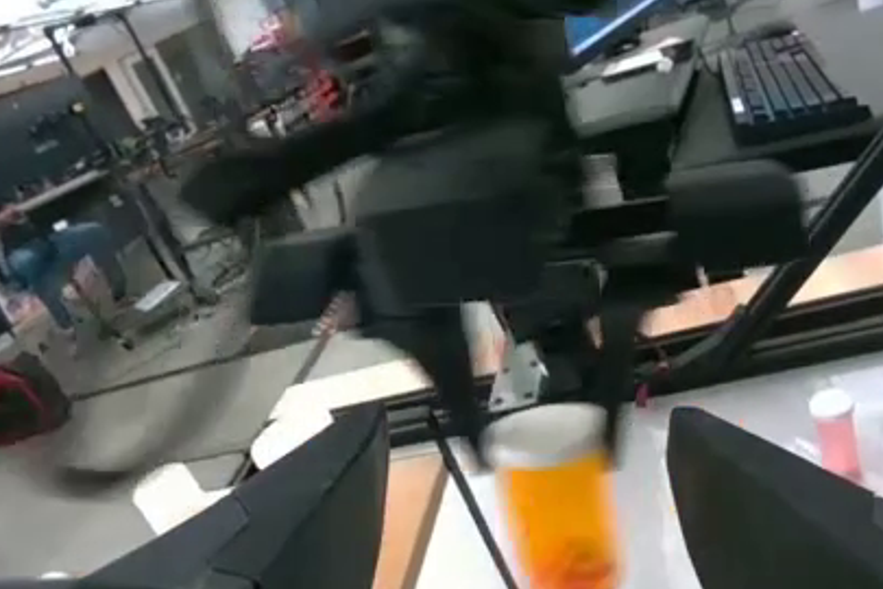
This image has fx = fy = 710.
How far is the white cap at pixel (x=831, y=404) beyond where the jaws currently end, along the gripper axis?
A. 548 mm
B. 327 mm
B
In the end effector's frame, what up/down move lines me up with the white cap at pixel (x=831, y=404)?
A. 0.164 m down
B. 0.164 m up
A
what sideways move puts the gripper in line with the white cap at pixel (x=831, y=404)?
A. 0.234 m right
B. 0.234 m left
A
